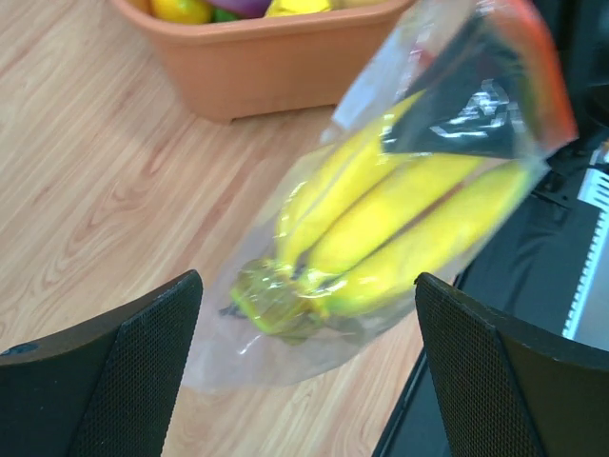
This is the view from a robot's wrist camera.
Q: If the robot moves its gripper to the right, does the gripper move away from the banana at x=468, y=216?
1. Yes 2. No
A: 2.
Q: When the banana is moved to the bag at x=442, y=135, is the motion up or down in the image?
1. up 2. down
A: 1.
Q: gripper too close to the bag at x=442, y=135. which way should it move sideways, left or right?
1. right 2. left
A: 2.
